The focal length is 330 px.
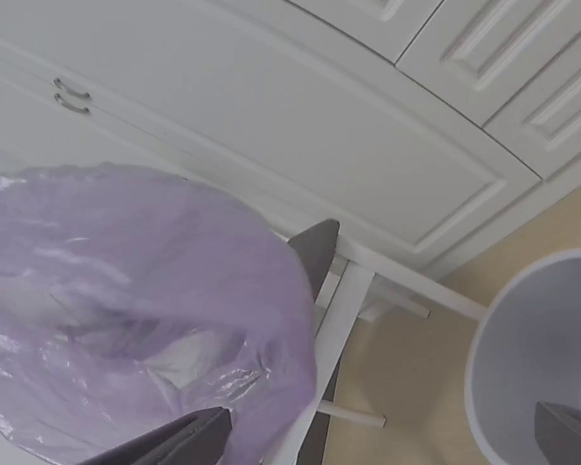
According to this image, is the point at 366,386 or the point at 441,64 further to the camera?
the point at 366,386

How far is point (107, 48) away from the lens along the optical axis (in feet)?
1.96

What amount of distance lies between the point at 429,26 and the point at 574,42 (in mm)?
221

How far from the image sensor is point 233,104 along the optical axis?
62.2cm

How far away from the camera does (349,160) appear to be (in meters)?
0.64

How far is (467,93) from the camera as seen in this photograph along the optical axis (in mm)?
454

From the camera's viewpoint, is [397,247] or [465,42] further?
[397,247]

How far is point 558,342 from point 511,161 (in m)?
0.35

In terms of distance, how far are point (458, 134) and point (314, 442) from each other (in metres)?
1.09

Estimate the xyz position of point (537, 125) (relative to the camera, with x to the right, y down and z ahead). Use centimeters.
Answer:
(40.8, -19.0, 44.5)

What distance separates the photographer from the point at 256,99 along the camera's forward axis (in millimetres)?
597

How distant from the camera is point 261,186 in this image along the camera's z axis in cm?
76.6

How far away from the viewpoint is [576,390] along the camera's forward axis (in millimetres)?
317

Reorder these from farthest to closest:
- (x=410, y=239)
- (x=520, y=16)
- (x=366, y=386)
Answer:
(x=366, y=386) → (x=410, y=239) → (x=520, y=16)

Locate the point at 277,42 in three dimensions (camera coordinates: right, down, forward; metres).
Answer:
(-0.033, -0.305, 0.504)

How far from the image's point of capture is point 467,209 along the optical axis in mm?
630

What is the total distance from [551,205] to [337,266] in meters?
0.50

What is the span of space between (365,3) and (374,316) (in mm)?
968

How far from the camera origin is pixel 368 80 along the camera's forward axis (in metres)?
0.50

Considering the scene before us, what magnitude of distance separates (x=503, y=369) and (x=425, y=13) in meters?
0.49

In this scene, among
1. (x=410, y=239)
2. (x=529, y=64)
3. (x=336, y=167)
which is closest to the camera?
(x=529, y=64)

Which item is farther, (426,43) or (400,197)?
(400,197)

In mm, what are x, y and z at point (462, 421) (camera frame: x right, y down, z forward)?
(328, 382, 539)
